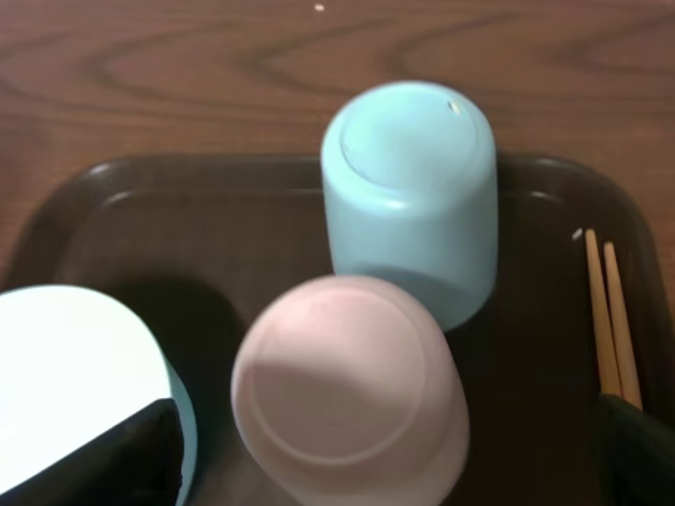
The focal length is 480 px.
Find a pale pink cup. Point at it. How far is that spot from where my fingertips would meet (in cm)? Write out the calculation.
Where the fingertips would meet: at (389, 439), depth ≈ 9.5 cm
Pale pink cup: at (351, 404), depth ≈ 11.4 cm
Forward = object depth - fingertip depth = 11.4 - 9.5 = 1.9 cm
Right of the fingertips ≈ -0.9 cm
Down from the fingertips ≈ -0.1 cm
Distance = √(forward² + right² + down²) = √(1.9² + (-0.9)² + (-0.1)²) = 2.1 cm
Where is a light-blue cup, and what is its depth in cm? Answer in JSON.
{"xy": [410, 149], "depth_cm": 15.1}
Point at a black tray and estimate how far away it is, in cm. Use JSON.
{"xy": [186, 233], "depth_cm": 24.4}
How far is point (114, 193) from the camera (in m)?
0.257
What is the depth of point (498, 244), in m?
0.227
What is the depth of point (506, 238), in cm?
22.8
